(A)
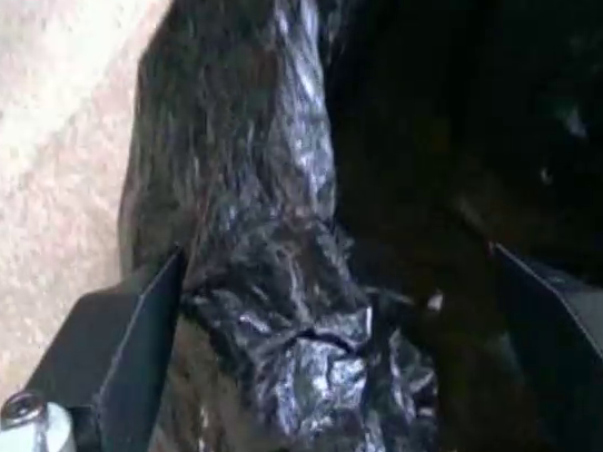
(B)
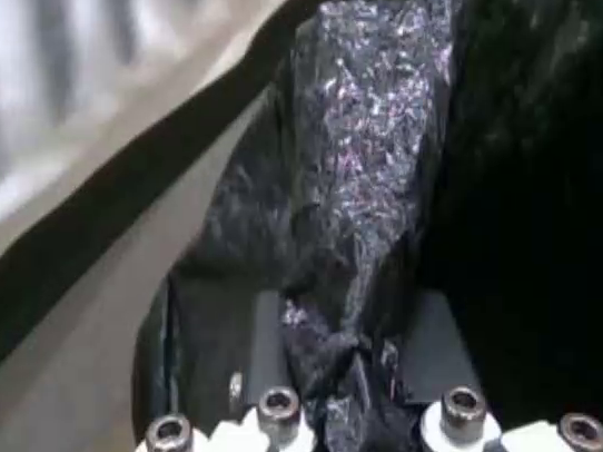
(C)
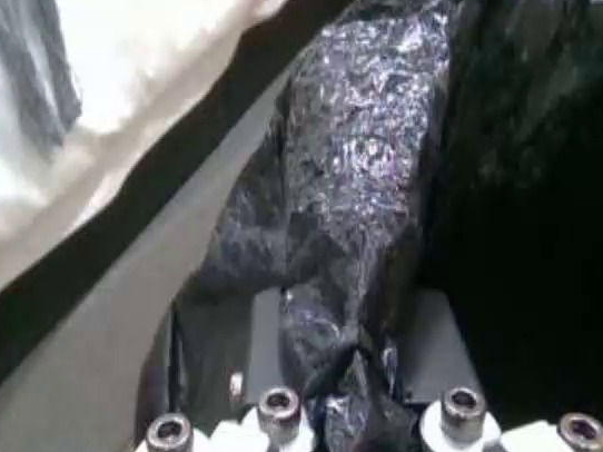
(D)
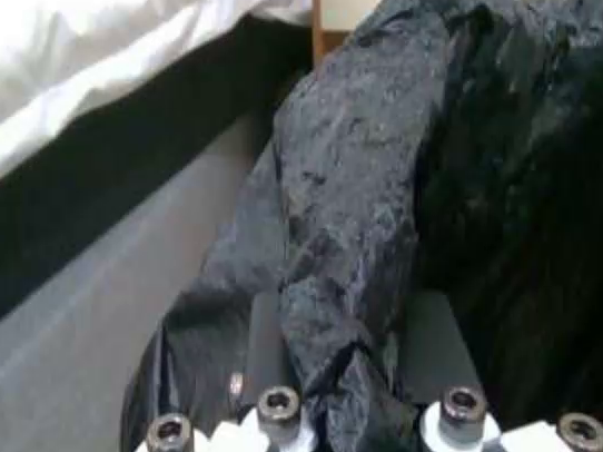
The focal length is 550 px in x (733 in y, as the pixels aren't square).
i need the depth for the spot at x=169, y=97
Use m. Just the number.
0.656
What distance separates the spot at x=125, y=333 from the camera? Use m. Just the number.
0.613
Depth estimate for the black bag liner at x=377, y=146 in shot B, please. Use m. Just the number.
0.124
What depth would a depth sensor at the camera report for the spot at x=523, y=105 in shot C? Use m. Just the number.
0.163
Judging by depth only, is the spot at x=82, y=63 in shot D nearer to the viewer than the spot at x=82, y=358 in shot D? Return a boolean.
True
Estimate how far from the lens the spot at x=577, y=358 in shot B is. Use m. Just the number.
0.211
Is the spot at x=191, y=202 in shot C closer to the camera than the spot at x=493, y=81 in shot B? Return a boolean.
False
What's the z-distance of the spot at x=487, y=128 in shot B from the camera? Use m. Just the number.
0.165
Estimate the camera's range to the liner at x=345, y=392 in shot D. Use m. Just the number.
0.100
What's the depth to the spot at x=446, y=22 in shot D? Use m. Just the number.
0.159
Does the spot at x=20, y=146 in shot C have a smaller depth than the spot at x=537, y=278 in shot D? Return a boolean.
False
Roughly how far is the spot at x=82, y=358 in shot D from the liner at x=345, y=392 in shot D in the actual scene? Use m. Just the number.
0.508
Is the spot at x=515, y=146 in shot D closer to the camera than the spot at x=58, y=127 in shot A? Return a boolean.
True
